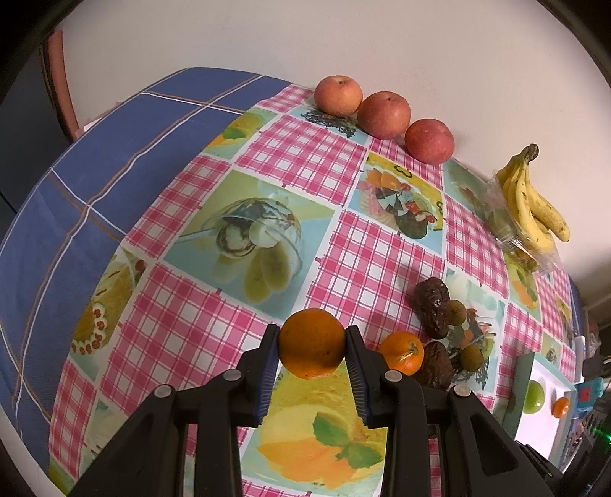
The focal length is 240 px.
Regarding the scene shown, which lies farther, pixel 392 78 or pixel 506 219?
pixel 392 78

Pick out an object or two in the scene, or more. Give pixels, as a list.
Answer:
- small orange (561, 406)

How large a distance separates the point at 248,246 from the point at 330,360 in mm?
122

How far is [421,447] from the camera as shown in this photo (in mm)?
42

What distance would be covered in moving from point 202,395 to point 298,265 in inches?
5.49

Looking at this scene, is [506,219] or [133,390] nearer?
[133,390]

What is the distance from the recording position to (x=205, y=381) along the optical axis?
14.0 centimetres

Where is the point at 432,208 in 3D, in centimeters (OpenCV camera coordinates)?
(15.0, -7.3, 25.3)

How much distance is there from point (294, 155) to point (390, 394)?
244 mm

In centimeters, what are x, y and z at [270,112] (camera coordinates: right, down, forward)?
(-5.4, -21.3, 26.6)

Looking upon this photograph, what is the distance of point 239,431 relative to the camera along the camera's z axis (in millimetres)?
131

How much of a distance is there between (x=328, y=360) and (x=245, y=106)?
347 millimetres

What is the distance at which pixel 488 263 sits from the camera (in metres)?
0.240

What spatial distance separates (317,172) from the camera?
0.766ft

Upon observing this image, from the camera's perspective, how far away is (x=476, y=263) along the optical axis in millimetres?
233

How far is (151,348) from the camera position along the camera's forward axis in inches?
5.47

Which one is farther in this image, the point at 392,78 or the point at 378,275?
the point at 392,78

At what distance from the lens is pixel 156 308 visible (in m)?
0.151
